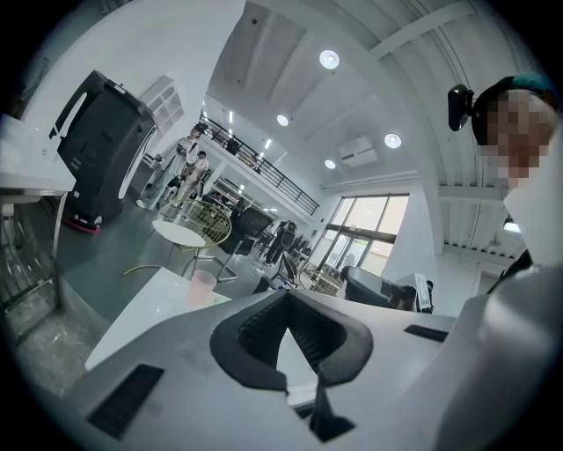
### What is the depth value of pixel (175, 138) in m? Digits only.
2.29

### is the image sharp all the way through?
no, it's a bit soft and grainy, and the corners go dark.

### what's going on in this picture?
it's a tilted fisheye view of a bright indoor space with tables, chairs, a big dark machine on the left and a few people around, with part of a gripper in the foreground.

### Figure out the depth difference between pixel (223, 167) and the closer pixel (357, 262)
Answer in m. Digits only.
1.13

### Would you say the pink cup at (203, 286) or pixel (201, 266) is farther from the camera?
pixel (201, 266)

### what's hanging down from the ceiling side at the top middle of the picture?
those are round white ceiling lights, and they're switched on.

